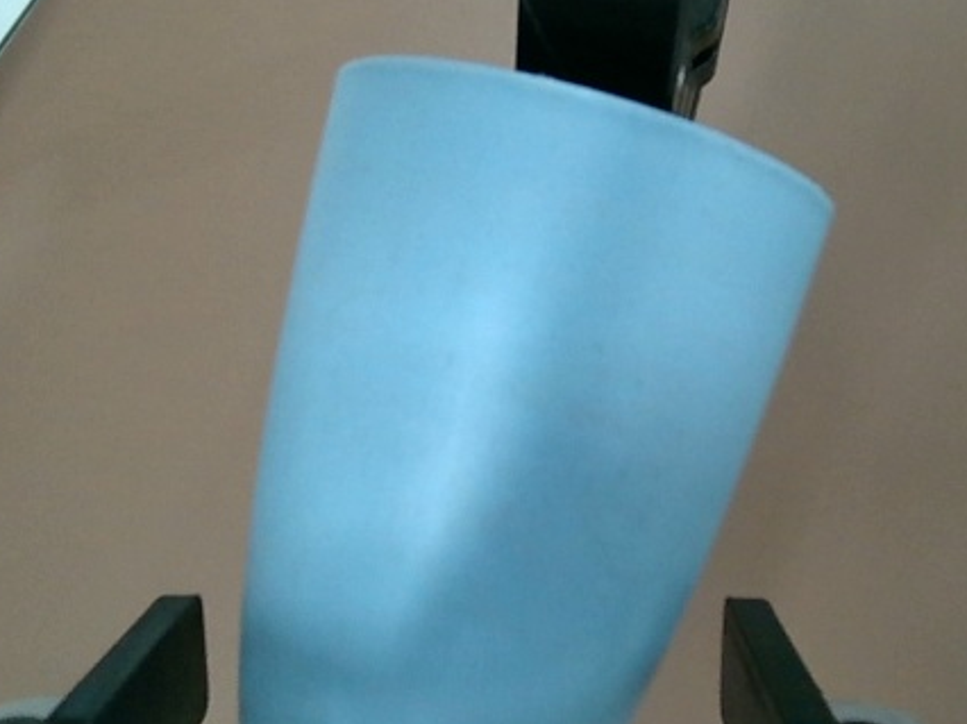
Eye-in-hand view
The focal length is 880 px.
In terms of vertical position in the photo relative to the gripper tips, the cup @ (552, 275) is further up.
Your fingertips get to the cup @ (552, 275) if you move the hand 0.6 in right, 2.8 in up and 2.0 in back.
